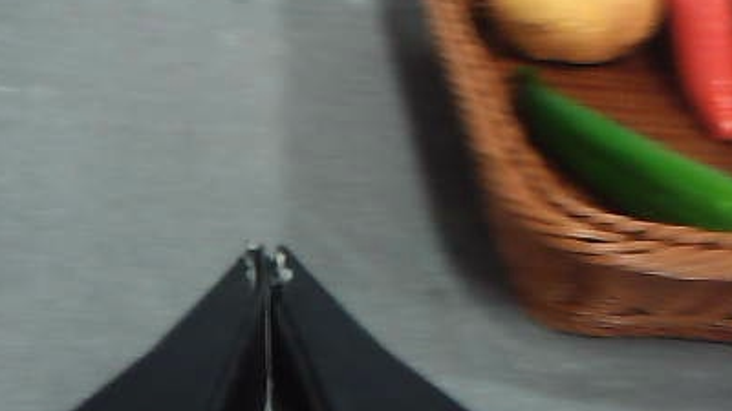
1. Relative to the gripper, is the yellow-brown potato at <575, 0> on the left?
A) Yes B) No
B
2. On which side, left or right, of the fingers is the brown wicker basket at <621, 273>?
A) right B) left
A
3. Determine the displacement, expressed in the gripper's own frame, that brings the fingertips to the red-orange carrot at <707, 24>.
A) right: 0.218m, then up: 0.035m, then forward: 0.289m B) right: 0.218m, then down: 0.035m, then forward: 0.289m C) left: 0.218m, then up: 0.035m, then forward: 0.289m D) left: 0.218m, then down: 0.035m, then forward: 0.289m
B
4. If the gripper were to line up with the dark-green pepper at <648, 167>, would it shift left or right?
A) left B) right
B
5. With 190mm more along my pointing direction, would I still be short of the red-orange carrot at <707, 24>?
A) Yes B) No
A
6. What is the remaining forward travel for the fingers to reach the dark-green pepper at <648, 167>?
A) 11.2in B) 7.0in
B
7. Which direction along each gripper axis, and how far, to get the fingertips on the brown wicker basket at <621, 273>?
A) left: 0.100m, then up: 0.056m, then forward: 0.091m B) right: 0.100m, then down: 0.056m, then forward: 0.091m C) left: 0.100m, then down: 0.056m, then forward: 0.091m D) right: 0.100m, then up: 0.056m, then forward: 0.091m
B
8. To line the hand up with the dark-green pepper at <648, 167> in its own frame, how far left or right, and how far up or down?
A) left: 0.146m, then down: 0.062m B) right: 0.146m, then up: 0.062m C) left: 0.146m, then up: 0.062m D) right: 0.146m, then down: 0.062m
D
